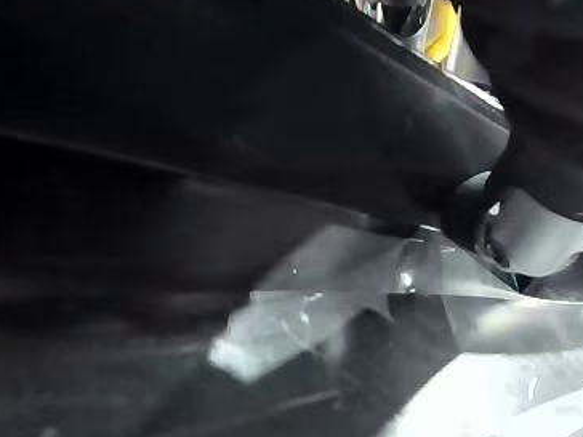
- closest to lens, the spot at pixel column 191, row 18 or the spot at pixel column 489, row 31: The spot at pixel column 489, row 31.
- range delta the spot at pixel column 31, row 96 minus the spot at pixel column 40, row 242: -2.2 cm.
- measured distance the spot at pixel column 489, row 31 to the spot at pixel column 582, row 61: 1.6 cm.
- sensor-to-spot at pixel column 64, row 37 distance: 10.0 cm.
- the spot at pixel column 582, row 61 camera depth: 6.8 cm.
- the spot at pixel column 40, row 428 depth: 12.3 cm.
